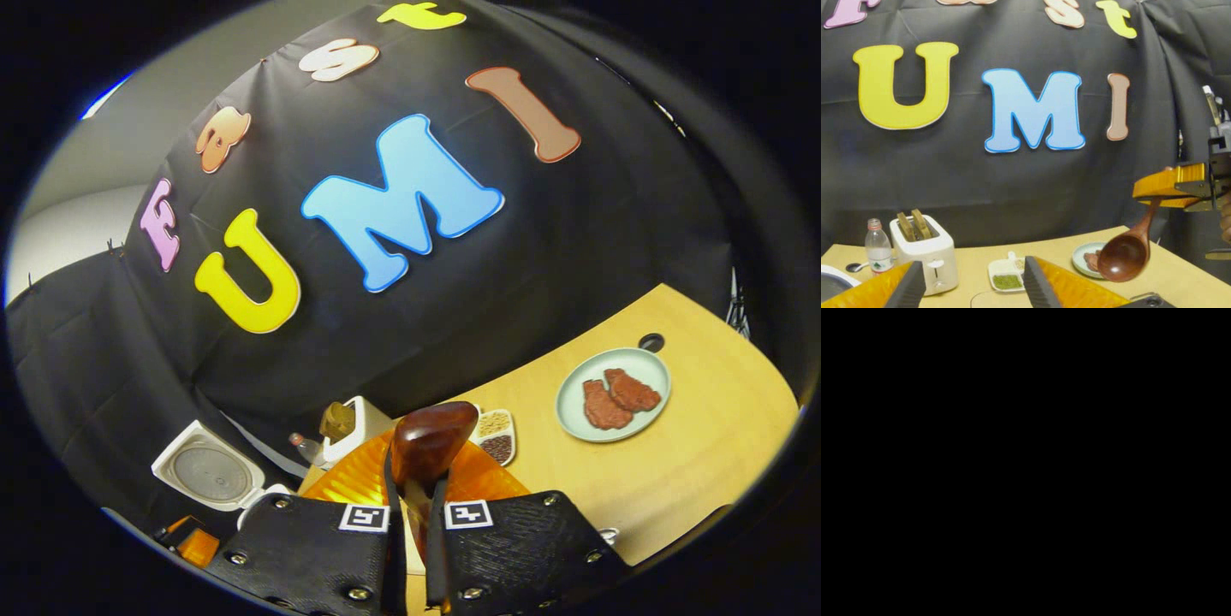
**Checking: how far is the small divided dish near x=1006, y=275 from my camera right now, in millimetres?**
592

**What's the z-distance of the white toaster near x=925, y=253 from the camera, in millimetres?**
448

**Less than 2000 mm between the lens and the point at x=1050, y=44? Reply YES or NO.**
YES

**Of the point at x=1054, y=12 and the point at x=1063, y=273, which has the smaller depth?**
point at x=1063, y=273

**In this picture, how far from the camera is the point at x=1078, y=111, in millimetres?**
848

**What's the distance to the point at x=846, y=116 from the camera position, in millimetres?**
567

**what is distance of the point at x=839, y=199 to the camera
Report lengths in millimetres.**
577

